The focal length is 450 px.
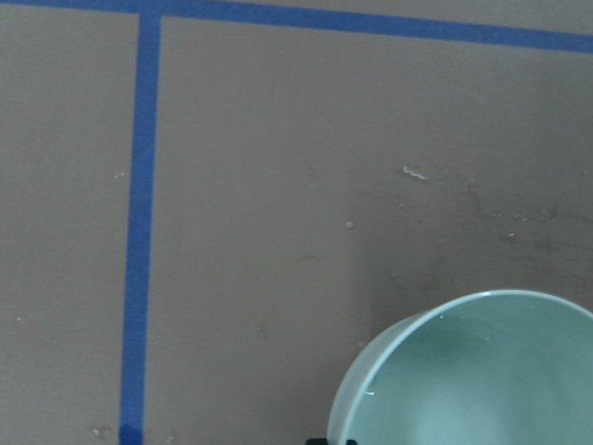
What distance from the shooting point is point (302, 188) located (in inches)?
8.47

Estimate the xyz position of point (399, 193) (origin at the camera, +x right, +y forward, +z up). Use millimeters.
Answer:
(50, 220, 14)

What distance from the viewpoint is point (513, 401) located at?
20.3 centimetres

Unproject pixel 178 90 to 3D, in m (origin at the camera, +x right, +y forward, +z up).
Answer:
(-0.055, 0.212, 0.062)

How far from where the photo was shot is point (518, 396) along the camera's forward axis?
202 millimetres

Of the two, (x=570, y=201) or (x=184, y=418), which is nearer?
(x=184, y=418)

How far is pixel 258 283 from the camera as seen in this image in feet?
0.689

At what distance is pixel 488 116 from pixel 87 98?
0.636 feet

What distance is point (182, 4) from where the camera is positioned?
215 millimetres

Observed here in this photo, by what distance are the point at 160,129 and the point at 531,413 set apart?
0.694 feet

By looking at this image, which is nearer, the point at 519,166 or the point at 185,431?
the point at 185,431

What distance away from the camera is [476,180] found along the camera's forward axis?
225 mm

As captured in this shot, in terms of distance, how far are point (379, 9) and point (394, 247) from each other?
0.119 metres

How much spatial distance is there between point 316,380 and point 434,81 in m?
0.157

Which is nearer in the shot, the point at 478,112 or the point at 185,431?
the point at 185,431

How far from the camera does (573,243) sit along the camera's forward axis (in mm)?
228

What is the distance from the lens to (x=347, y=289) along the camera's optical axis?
0.214 m

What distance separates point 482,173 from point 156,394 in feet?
0.613

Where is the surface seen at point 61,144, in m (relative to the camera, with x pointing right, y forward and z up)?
(-0.106, 0.205, 0.035)

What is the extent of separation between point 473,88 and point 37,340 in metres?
0.237

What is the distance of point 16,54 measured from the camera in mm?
205
